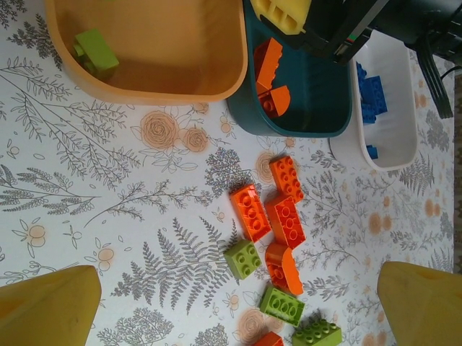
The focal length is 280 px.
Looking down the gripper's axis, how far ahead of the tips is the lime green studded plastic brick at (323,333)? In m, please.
0.171 metres.
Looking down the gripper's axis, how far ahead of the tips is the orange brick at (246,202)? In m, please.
0.216 metres.
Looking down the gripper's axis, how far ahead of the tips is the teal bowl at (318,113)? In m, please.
0.321 metres.
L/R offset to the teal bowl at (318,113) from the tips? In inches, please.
4.6 inches right.
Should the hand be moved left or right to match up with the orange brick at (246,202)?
Right.
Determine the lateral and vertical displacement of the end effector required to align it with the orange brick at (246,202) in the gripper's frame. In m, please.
0.013 metres right; 0.104 metres down.
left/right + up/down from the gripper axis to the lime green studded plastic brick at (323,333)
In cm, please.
11.7 centimetres right; 28.1 centimetres down.
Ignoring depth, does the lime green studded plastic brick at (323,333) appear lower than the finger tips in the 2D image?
Yes.
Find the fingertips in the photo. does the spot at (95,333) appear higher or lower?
Lower.
